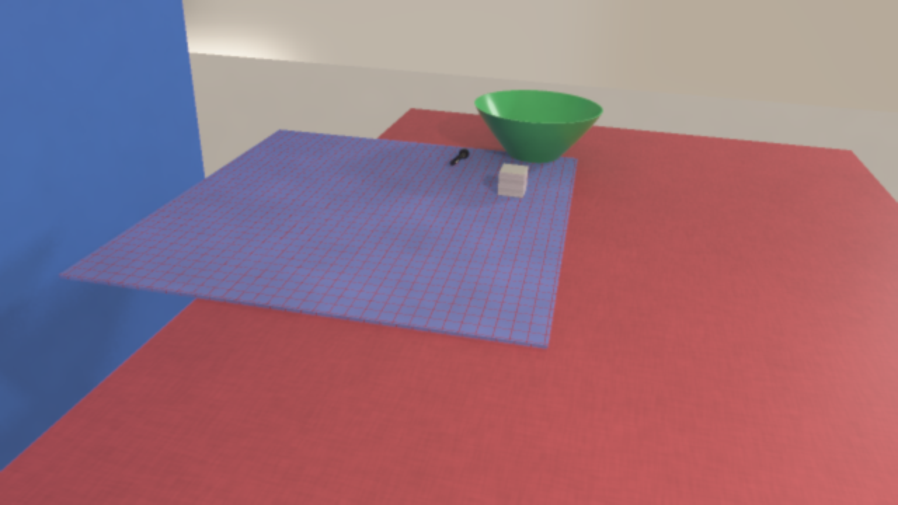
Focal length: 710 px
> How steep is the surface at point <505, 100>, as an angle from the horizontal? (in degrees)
58 degrees
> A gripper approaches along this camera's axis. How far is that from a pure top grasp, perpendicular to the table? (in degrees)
64 degrees
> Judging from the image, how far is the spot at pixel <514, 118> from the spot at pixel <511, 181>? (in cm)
17.2 cm
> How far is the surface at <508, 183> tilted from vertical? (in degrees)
0 degrees
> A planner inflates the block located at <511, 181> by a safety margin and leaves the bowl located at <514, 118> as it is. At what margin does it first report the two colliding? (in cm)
5.0 cm
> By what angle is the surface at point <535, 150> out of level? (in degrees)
51 degrees
